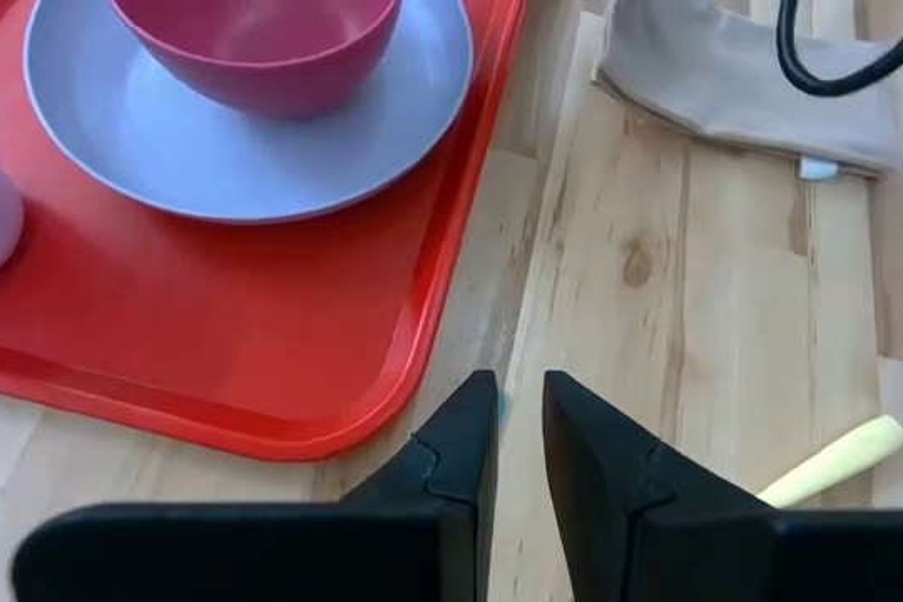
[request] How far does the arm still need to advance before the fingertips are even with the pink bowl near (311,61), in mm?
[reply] Approximately 190 mm.
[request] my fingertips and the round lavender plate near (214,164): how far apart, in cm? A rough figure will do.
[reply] Approximately 28 cm.
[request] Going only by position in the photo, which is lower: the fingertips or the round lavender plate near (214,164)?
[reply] The fingertips.
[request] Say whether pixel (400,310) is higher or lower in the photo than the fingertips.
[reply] Higher.
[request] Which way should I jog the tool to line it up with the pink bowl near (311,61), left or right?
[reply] Left.
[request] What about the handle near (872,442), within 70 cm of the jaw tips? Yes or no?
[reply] Yes.
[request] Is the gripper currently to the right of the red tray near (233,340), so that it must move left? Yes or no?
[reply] Yes.
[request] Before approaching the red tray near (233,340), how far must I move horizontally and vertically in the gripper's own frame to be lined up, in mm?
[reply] 140 mm to the left / 59 mm down.
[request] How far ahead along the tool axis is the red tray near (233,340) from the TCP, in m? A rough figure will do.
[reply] Approximately 0.17 m.
